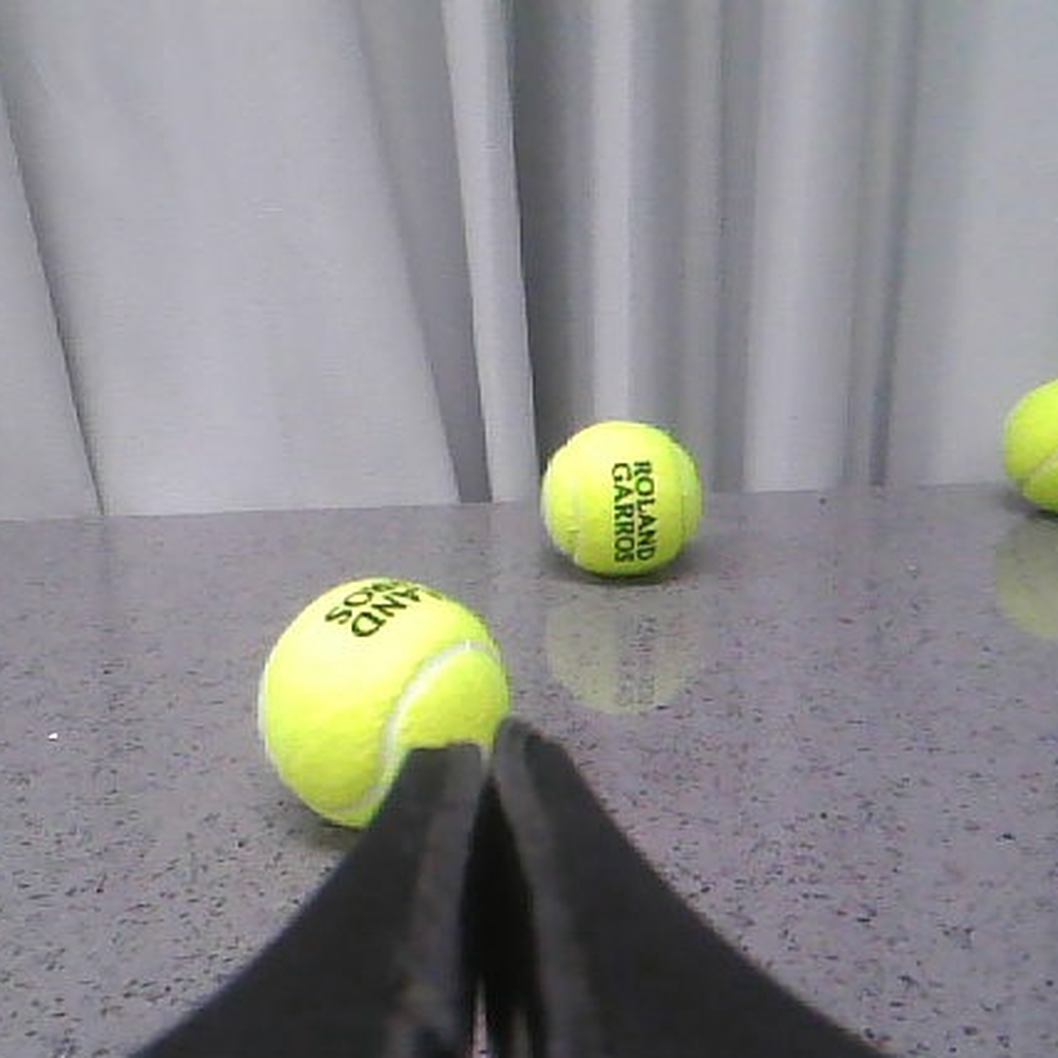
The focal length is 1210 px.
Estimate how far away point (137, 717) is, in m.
0.423
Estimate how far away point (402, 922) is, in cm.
8.3
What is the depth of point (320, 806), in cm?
32.3
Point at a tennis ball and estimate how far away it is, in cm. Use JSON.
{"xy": [385, 670], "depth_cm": 30.7}
